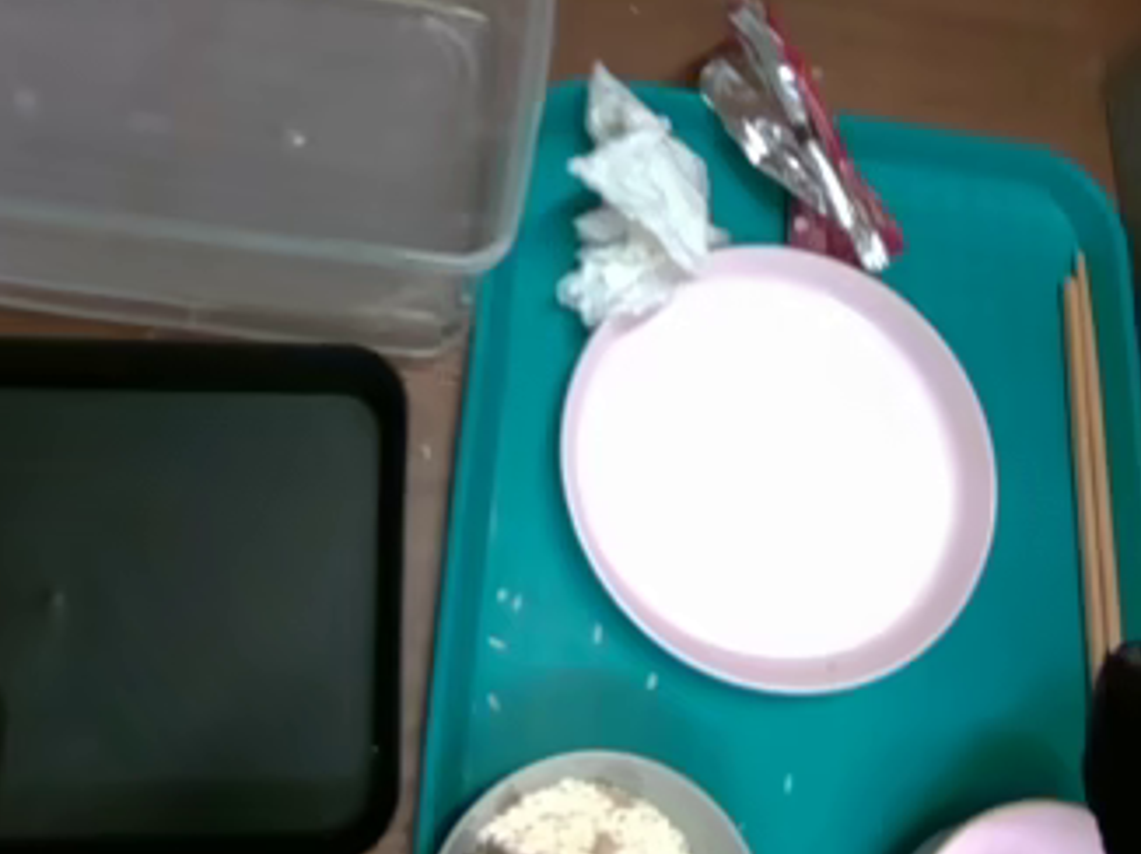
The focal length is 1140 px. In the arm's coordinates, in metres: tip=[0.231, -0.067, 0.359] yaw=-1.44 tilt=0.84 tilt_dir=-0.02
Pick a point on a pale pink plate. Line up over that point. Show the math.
Pale pink plate: pixel (775, 428)
Going straight down, the gripper lands at: (386, 716)
Offset right in the picture ≈ 0.161 m
Offset up in the picture ≈ 0.119 m
Picture right, in the arm's axes = (cos(yaw), sin(yaw)) = (cos(-1.44), sin(-1.44)) = (0.130, -0.991)
Picture up, in the arm's axes = (-sin(yaw), cos(yaw)) = (0.991, 0.130)
Move = offset right * picture right + offset up * picture up = 0.161 * (0.130, -0.991) + 0.119 * (0.991, 0.130) = (0.139, -0.144) m
Goal = tip + move = (0.231, -0.067) + (0.139, -0.144) = (0.370, -0.211) m
Length of the move = sqrt(0.139^2 + (-0.144)^2) = 0.200 m
Lined up to begin with (within 0.02 m)? 0.200 >= 0.02, so no
